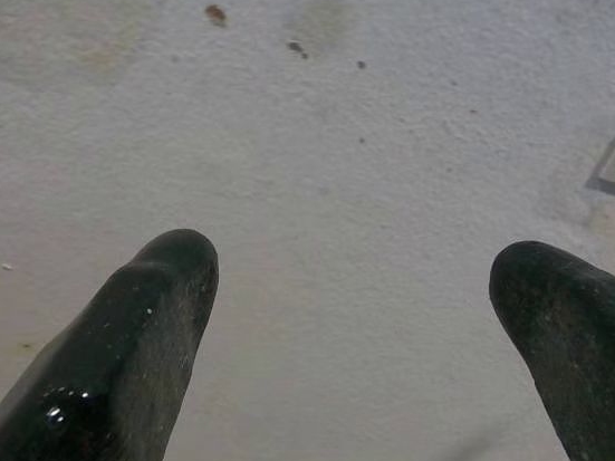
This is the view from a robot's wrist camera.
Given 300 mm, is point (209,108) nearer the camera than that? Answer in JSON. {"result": true}
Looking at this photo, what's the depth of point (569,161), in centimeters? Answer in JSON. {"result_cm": 19.9}
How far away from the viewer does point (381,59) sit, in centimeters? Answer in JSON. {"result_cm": 18.0}
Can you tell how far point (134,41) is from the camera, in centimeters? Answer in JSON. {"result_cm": 18.2}
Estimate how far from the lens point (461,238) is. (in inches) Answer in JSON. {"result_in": 8.8}
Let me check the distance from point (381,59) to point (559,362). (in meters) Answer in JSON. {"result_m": 0.138}
